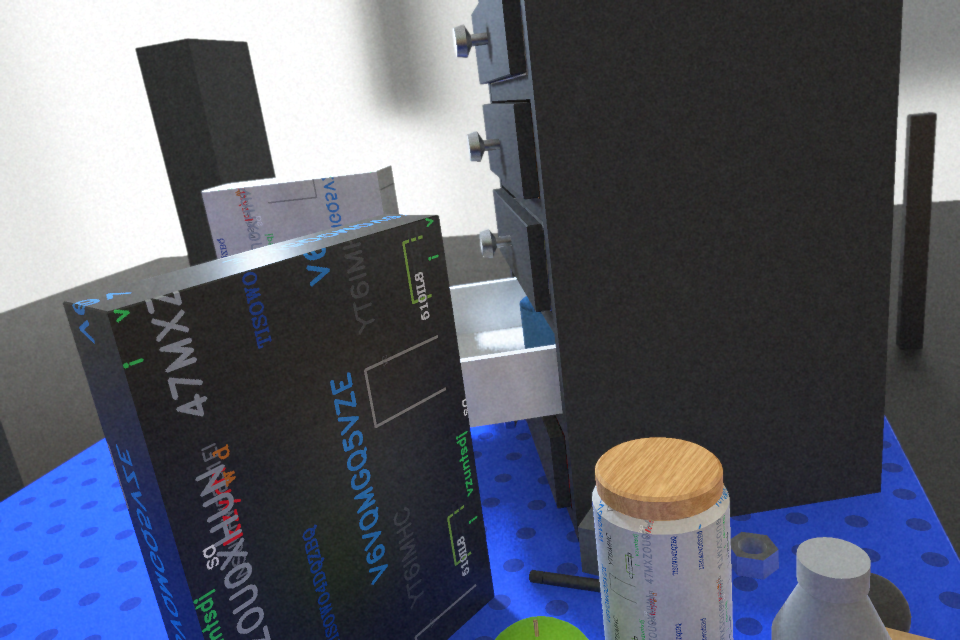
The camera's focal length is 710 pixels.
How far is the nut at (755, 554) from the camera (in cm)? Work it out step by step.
Real size: about 3.4 cm
Endpoints: (755, 533), (755, 577)
Size in the image = 577 - 533 = 44 px
Distance from the camera = focal length * real size / size in the image = 710 * 3.4 / 44 = 54.9 cm
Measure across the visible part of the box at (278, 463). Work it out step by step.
Real size: about 21.7 cm
Endpoints: (126, 505), (467, 412)
Size in the image = sqrt((467 - 126)^2 + (505 - 412)^2) = 353 px
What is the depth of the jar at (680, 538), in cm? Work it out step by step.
Real size: about 7.4 cm
Endpoints: (596, 541), (730, 537)
Size in the image = sqrt((730 - 596)^2 + (541 - 537)^2) = 134 px
Distance from the camera = focal length * real size / size in the image = 710 * 7.4 / 134 = 39.2 cm
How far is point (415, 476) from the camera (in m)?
0.467
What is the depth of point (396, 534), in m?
0.460
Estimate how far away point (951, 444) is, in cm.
179.1
